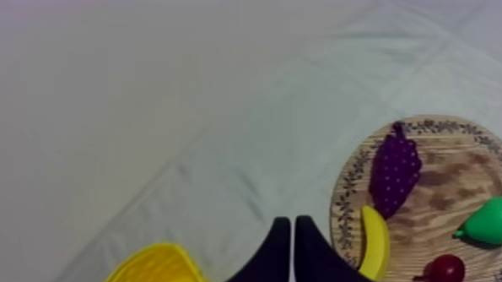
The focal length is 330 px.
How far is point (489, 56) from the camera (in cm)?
53.9
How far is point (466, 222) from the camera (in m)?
0.397
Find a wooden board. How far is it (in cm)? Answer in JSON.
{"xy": [456, 181], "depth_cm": 45.1}
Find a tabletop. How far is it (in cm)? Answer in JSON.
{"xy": [169, 101], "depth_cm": 52.7}
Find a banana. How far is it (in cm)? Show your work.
Pixel: (373, 246)
Opposite edges: (365, 242), (389, 244)
Size in pixels = sqrt((389 - 365)^2 + (244 - 242)^2) = 24 px
True size: about 3.2 cm
Distance = focal length * true size / size in pixels = 330 * 3.2 / 24 = 44.0 cm
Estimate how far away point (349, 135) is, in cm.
53.8
